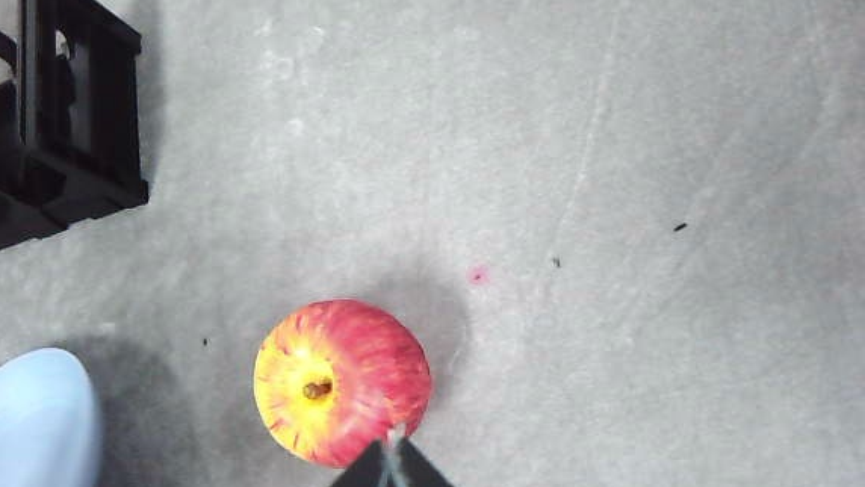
Question: The gripper should point straight at the plate rack near (40, 106). How far must it move in each in-plane direction (inches)? Reply in plain English.
Answer: You'd go 7.3 inches to the left and 1.9 inches up.

Question: To center the gripper on the apple near (341, 381), go left or right? Reply in plain English.
Answer: Left, I think.

Question: how far in front of the tool tip is the plate rack near (40, 106), along the approach
Measure in inches. Reply in plain English.
Answer: 10.3 inches.

Question: how much further forward from the gripper tips to the apple near (341, 381)
Measure in inches. Reply in plain English.
Answer: It's 5.2 inches.

